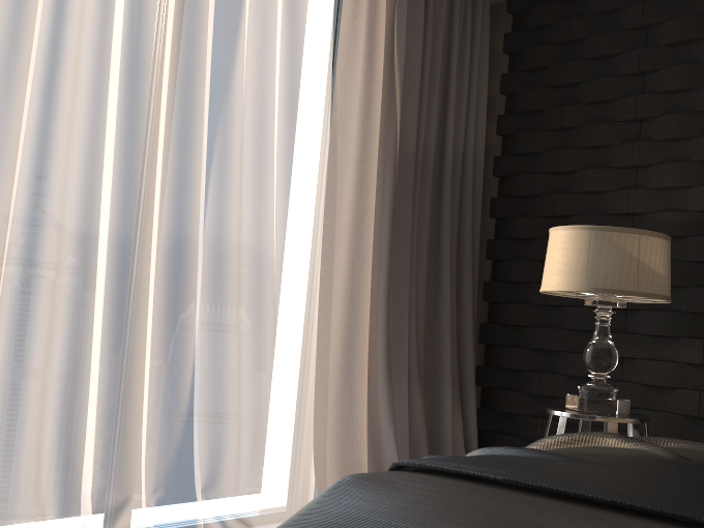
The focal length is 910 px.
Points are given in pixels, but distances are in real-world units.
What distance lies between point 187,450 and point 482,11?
2.54m

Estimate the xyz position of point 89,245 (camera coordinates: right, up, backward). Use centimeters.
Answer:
(-78, 5, -293)

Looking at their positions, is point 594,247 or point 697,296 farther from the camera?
point 697,296

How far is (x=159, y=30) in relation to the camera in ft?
10.1

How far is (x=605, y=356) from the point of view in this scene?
3.06 m

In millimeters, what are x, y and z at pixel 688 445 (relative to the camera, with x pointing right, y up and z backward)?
(720, -391, -1869)

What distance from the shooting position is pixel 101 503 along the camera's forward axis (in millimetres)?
3045

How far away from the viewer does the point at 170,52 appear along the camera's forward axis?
10.3 feet

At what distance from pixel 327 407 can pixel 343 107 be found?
1.21 m

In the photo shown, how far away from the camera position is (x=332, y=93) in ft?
13.3

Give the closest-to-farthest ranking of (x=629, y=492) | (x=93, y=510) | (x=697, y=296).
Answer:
1. (x=629, y=492)
2. (x=93, y=510)
3. (x=697, y=296)

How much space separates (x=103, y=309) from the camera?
307cm

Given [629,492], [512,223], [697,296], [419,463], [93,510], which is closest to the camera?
[629,492]

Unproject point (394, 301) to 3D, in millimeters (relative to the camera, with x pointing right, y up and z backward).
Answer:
(186, -162, -3912)

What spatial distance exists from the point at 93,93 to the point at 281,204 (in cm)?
87

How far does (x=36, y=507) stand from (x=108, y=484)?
9.4 inches

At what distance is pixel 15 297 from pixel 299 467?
1320mm

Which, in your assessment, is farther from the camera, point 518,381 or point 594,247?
point 518,381

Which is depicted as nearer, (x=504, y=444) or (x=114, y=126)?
(x=114, y=126)

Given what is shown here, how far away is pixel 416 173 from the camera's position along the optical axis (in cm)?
403

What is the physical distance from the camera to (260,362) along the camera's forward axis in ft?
11.4

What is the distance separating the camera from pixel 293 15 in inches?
141

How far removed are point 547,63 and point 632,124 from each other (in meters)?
0.58
